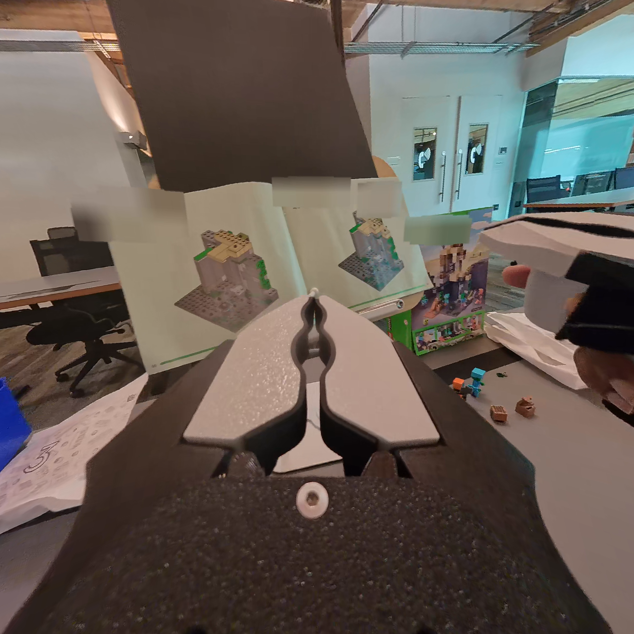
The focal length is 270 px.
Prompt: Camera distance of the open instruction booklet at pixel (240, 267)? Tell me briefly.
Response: About 29.3cm.

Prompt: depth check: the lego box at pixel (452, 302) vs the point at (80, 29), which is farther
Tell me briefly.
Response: The point at (80, 29) is farther.

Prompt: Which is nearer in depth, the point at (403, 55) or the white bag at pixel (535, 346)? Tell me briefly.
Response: The white bag at pixel (535, 346), I think.

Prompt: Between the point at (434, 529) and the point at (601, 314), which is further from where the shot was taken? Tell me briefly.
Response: Farther: the point at (601, 314)

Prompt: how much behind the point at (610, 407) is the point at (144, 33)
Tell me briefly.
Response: My estimate is 11.5cm.

